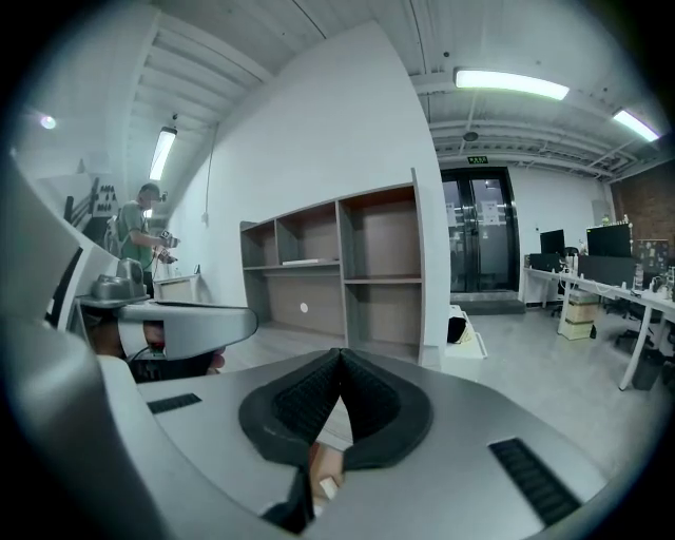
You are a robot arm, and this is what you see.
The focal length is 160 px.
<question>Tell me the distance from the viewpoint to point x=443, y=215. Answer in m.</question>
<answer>0.474 metres</answer>
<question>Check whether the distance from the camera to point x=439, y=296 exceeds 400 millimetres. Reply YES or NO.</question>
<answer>YES</answer>
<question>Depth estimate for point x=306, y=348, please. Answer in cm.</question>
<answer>60.0 centimetres</answer>
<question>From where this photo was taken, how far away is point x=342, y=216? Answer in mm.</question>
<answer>529 millimetres</answer>
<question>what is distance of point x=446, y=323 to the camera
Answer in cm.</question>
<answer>50.0 centimetres</answer>
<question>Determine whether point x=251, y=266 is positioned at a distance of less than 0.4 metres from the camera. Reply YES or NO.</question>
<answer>NO</answer>
